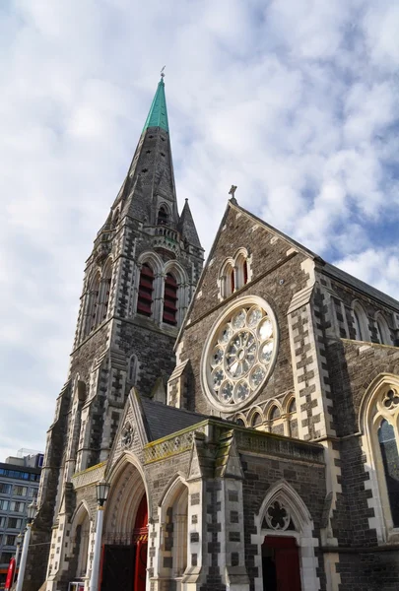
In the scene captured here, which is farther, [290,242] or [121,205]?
[121,205]

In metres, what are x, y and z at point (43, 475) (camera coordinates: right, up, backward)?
(-8.39, -9.69, -26.38)

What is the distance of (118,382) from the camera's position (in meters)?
25.0

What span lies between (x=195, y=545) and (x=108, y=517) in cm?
518

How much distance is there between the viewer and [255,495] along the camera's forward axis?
1117 centimetres

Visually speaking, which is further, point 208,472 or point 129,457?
point 129,457

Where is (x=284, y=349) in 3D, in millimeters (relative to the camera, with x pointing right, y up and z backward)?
(2770, -1755, -16000)

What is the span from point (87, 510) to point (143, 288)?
55.0 ft

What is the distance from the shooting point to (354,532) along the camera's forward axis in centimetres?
1220

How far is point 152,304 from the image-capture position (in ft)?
101

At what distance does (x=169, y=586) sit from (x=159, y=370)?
16202 mm

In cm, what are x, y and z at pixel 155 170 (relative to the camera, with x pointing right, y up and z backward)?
(-351, 986, -3872)

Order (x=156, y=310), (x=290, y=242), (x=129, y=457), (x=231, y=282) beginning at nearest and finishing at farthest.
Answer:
(x=129, y=457), (x=290, y=242), (x=231, y=282), (x=156, y=310)

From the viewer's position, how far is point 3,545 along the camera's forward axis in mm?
56844

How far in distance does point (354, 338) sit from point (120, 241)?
19.2m

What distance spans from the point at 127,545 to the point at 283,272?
395 inches

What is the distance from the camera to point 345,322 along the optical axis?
15.5 metres

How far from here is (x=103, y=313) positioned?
3077 centimetres

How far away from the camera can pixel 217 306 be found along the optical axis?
2033 centimetres

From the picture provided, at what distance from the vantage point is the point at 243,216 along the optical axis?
2108 cm

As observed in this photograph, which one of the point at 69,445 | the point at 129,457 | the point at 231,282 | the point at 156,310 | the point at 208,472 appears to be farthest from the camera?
the point at 156,310

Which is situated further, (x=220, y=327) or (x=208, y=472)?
(x=220, y=327)

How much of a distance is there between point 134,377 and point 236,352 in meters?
9.36
